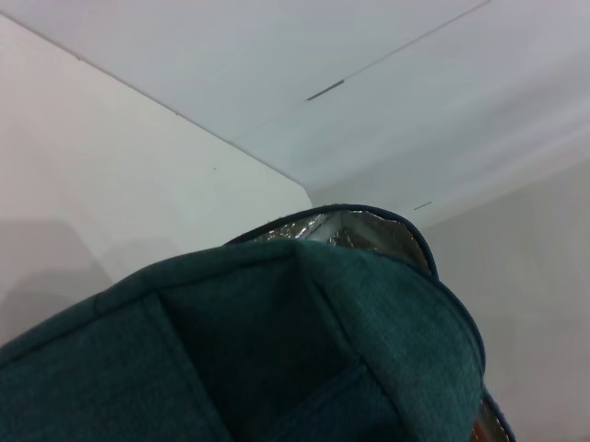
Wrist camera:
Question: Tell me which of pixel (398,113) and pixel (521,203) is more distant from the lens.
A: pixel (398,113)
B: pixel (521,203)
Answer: B

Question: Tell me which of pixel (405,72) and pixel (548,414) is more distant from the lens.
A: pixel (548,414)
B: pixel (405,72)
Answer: A

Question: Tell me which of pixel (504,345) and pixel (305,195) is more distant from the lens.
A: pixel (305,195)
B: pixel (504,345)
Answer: B

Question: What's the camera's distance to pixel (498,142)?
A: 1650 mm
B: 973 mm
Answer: B

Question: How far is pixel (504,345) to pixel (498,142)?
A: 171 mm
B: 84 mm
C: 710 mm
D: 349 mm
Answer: C

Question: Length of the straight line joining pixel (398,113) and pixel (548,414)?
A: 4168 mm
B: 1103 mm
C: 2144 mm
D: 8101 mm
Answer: B

